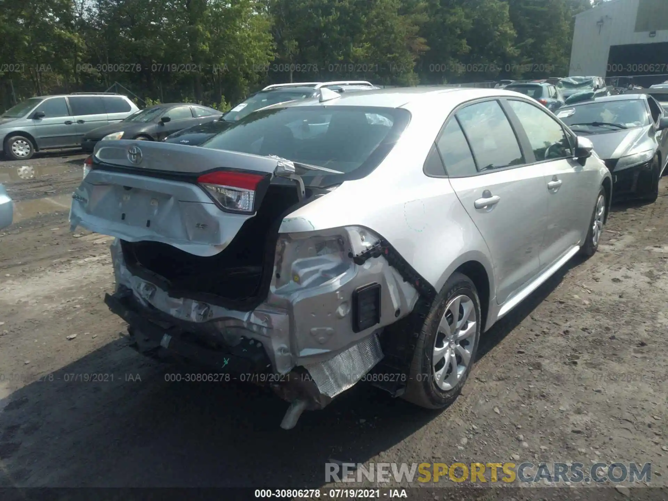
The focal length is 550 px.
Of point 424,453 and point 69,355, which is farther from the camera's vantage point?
point 69,355

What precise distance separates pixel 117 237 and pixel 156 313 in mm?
451

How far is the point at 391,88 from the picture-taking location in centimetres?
436

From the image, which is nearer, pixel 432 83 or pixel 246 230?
pixel 246 230

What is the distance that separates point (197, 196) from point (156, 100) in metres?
25.2

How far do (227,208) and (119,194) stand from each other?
0.84 meters

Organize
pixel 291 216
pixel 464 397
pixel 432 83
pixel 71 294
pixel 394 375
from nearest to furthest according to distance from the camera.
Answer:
pixel 291 216, pixel 394 375, pixel 464 397, pixel 71 294, pixel 432 83

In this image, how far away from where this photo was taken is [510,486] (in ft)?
8.68

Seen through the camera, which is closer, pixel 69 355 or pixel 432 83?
pixel 69 355

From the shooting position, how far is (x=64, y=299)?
4.91 meters

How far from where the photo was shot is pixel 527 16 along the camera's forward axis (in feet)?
178

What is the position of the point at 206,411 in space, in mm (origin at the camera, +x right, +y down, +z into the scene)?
(-762, 957, 3252)

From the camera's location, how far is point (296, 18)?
31.8 m

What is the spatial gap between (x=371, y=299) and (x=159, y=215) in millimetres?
1112

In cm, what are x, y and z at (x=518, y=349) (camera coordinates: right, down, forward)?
(132, 71, 390)

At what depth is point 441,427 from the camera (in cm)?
308

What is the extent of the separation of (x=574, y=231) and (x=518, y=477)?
273 centimetres

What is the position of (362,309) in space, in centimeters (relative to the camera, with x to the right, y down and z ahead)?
(13, 27, 249)

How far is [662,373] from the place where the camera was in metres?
3.55

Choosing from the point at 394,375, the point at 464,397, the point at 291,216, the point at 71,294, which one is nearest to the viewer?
the point at 291,216

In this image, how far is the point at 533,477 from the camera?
2.70m

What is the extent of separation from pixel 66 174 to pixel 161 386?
9.89 meters

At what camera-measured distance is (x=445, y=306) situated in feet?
9.73
